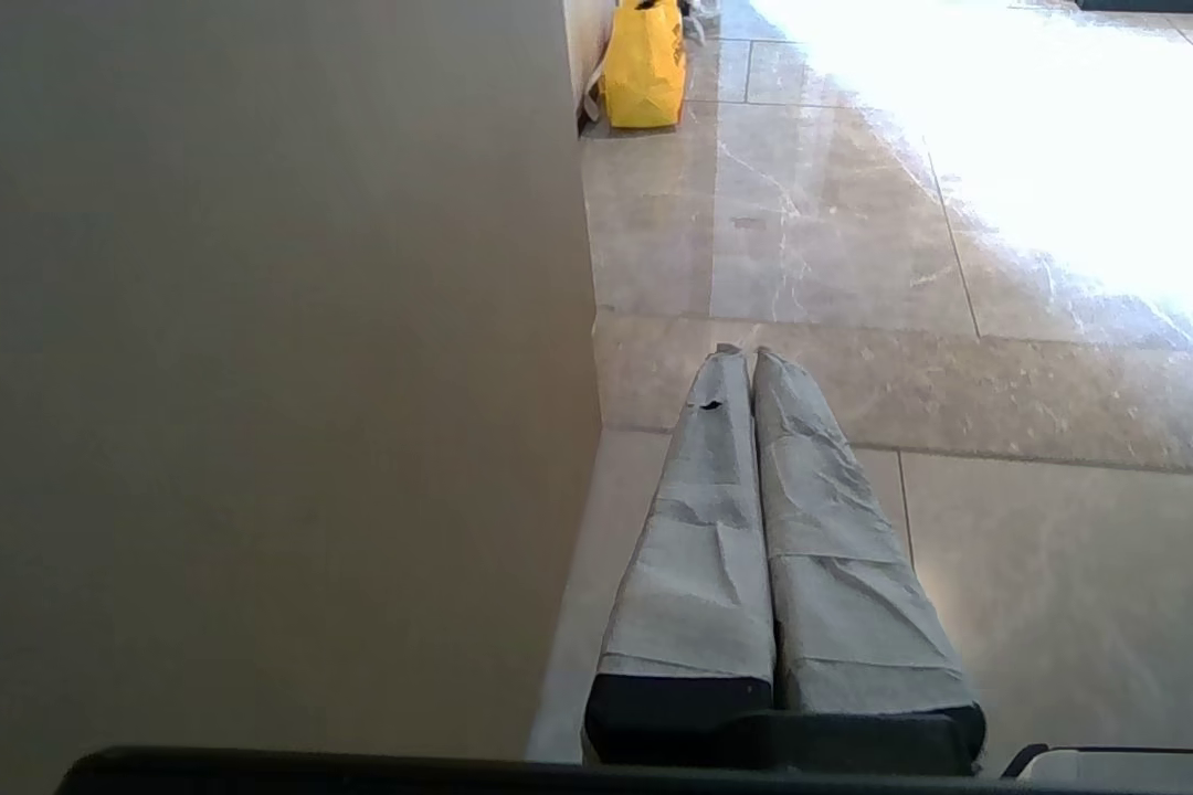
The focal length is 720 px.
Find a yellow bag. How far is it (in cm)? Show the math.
Position in the image: (642, 70)
Edge pixels: (603, 64), (685, 64)
Span in the image = 685 - 603 = 82 px
Real span ≈ 18.7 cm
Depth = focal length * real span / span in the image = 720 * 18.7 / 82 = 164.2 cm
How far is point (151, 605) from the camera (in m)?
0.23
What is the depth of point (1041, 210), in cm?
143.1
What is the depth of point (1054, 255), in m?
1.32
